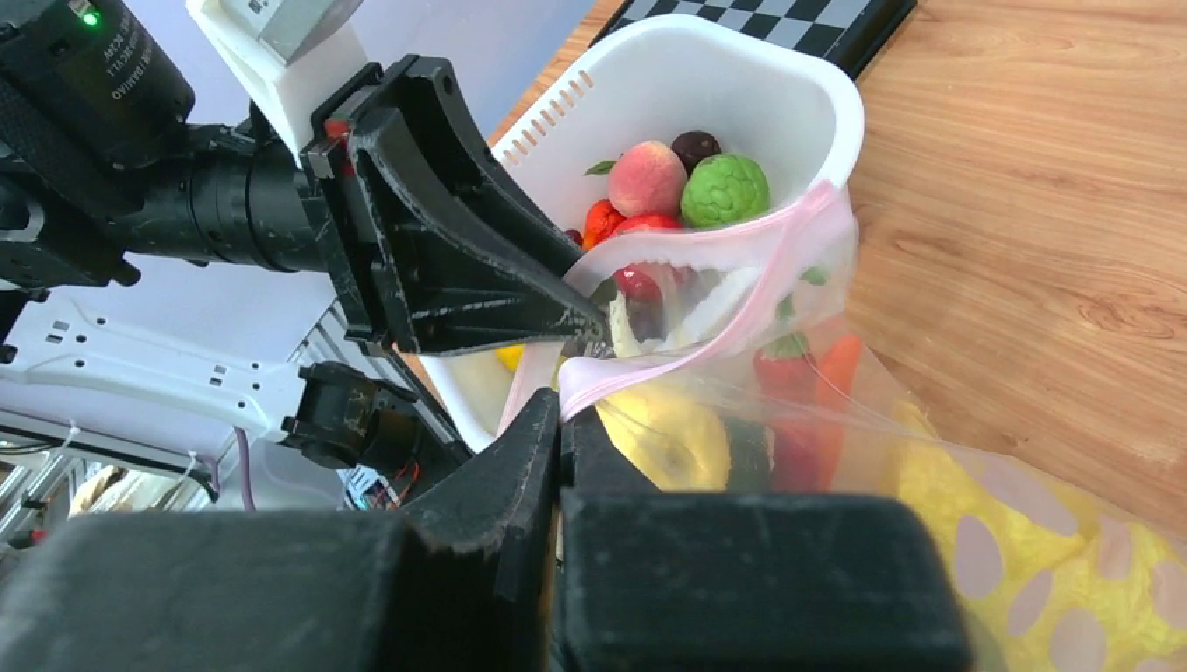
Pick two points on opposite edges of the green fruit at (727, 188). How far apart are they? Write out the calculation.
Real size ≈ 7.0 cm
Edges: (682, 198), (766, 180)
Apparent size = √((766 - 682)² + (198 - 180)²) = 86 px
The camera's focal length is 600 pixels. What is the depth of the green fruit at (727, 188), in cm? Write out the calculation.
Depth = focal length × real size / apparent size = 600 × 7.0 / 86 = 48.8 cm
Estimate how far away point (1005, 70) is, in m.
0.47
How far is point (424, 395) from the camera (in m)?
0.67
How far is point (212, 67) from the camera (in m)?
0.64
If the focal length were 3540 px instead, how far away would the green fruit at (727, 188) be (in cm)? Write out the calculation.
Depth = focal length × real size / apparent size = 3540 × 7.0 / 86 = 288.1 cm
